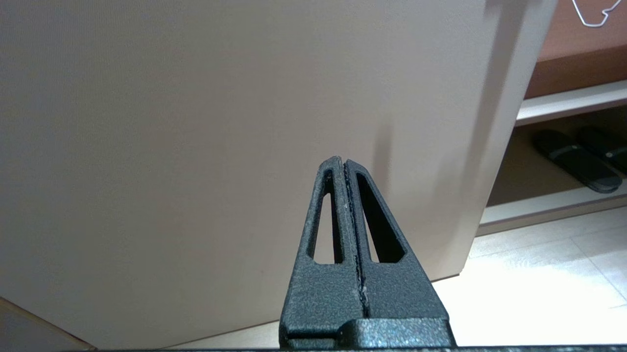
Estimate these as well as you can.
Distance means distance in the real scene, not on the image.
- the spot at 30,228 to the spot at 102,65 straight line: 32.4 cm.
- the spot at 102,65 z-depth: 35.3 cm.
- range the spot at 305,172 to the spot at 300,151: 4.6 cm.
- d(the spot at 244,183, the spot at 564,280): 86.4 cm.
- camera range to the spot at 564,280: 82.3 cm.
